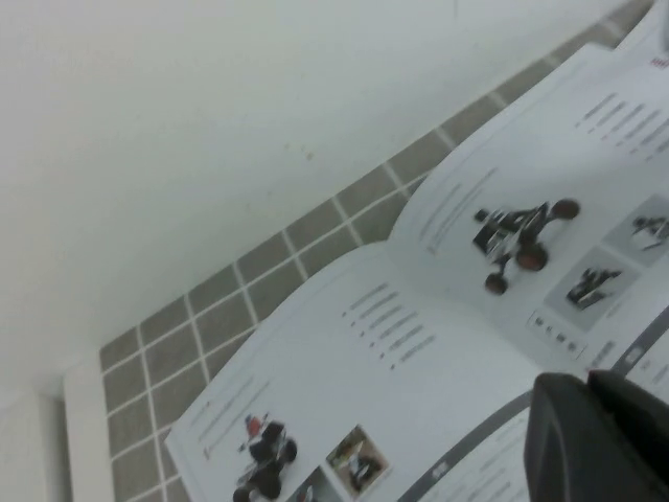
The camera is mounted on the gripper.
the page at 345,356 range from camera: 16 inches
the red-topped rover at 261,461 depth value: 16 inches
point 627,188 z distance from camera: 16 inches
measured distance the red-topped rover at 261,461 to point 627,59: 15 inches
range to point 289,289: 19 inches
